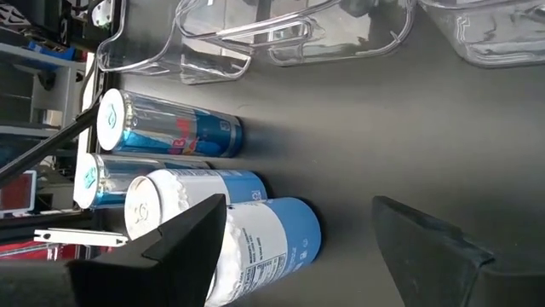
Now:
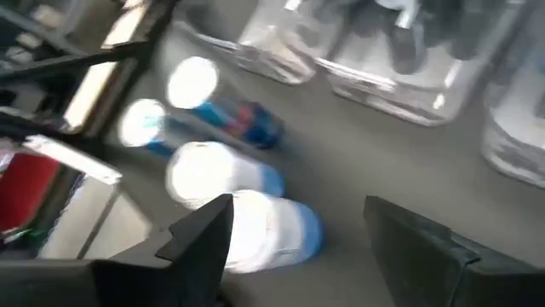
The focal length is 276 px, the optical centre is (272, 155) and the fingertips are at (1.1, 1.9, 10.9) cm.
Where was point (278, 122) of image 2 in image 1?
[235, 121]
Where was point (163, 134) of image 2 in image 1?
[107, 183]
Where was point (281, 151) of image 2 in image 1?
[252, 149]
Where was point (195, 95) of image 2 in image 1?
[115, 129]
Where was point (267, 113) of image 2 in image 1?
[219, 117]
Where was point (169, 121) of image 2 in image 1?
[107, 167]
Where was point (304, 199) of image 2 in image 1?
[291, 191]
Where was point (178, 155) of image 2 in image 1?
[126, 199]
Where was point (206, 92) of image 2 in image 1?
[121, 121]
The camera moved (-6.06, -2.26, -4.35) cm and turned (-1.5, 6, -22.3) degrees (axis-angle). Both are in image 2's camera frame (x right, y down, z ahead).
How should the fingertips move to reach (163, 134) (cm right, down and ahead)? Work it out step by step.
In image 1: (107, 183)
Lens distortion: small
With the camera's turn undone = (107, 183) rotated by (1.5, -6, 22.3) degrees = (69, 102)
Parallax in x = 69 - 163 = -94 px
Pixels from centre = 69 - 272 = -203 px
Depth = (focal length · move right - pixels from centre · move ahead) / parallax = (276 · (-6.06) - (-203) · (-4.35)) / (-94) = (-1672.56 - 883.05) / (-94) = -2555.61 / (-94) = 27.2 cm
Right of the camera = (x - centre x) · depth / focal length = (163 - 272) · 27.2 / 276 = -10.7 cm
Down from the camera = (y - centre y) · depth / focal length = (134 - 155) · 27.2 / 276 = -2.1 cm
Offset = (right, down, depth) - fingertips = (-10.7, -2.1, 27.2) - (1.1, 1.9, 10.9) = (-11.8, -4.0, 16.3) cm
Between the fingers? no
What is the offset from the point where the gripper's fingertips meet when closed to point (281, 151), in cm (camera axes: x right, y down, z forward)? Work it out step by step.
In image 1: (252, 149)
Lens distortion: small
With the camera's turn undone = (252, 149) rotated by (1.5, -6, 22.3) degrees = (229, 129)
Parallax in x = 229 - 281 = -52 px
Pixels from centre = 229 - 272 = -43 px
Depth = (focal length · move right - pixels from centre · move ahead) / parallax = (276 · (-6.06) - (-43) · (-4.35)) / (-52) = (-1672.56 - 187.05) / (-52) = -1859.61 / (-52) = 35.8 cm
Right of the camera = (x - centre x) · depth / focal length = (281 - 272) · 35.8 / 276 = 1.2 cm
Down from the camera = (y - centre y) · depth / focal length = (151 - 155) · 35.8 / 276 = -0.5 cm
Offset = (right, down, depth) - fingertips = (1.2, -0.5, 35.8) - (1.1, 1.9, 10.9) = (0.1, -2.4, 24.9) cm
Between the fingers? no
